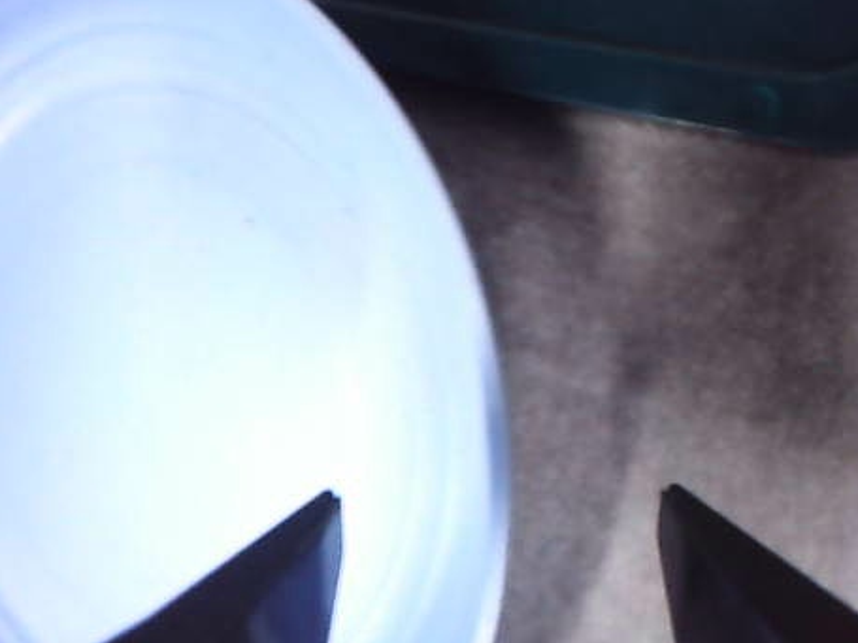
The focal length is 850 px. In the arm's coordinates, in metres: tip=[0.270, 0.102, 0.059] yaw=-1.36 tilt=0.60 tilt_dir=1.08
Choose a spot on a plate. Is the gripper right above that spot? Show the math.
Plate: at (185, 304)
Where the gripper would land: (589, 474)
Gap right in the picture ≈ -0.091 m
Gap up in the picture ≈ 0.031 m
Picture right, in the arm's axes = (cos(yaw), sin(yaw)) = (cos(-1.36), sin(-1.36)) = (0.209, -0.978)
Picture up, in the arm's axes = (-sin(yaw), cos(yaw)) = (0.978, 0.209)
Move = gap right * picture right + gap up * picture up = -0.091 * (0.209, -0.978) + 0.031 * (0.978, 0.209) = (0.011, 0.095) m
Target = tip + move = (0.270, 0.102) + (0.011, 0.095) = (0.281, 0.197) m
Length of the move = sqrt(0.011^2 + 0.095^2) = 0.096 m
Lined up (within 0.02 m)? 0.096 >= 0.02, so no
